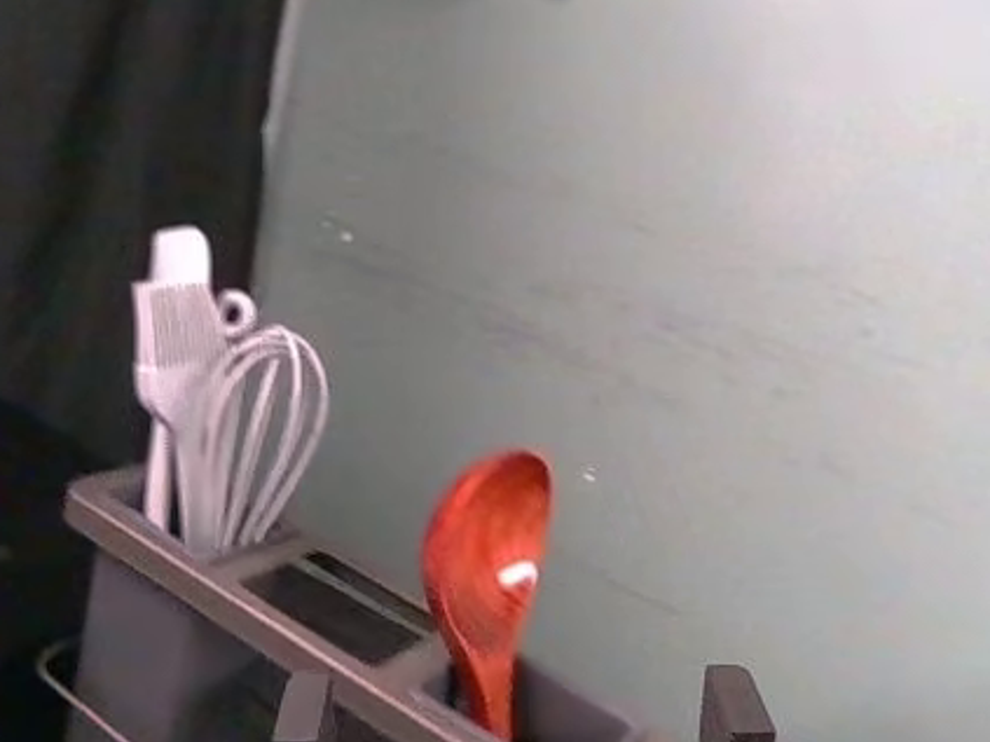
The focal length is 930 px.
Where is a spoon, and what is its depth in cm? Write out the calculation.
Position in the image: (485, 579)
Endpoints: (460, 690), (498, 455)
Apparent span = sqrt((498 - 460)**2 + (690 - 455)**2) = 238 px
True span ~ 8.1 cm
Distance = focal length * true span / apparent span = 930 * 8.1 / 238 = 31.7 cm
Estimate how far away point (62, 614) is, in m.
0.540
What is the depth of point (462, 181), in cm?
89.1
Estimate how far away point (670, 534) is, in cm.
83.9
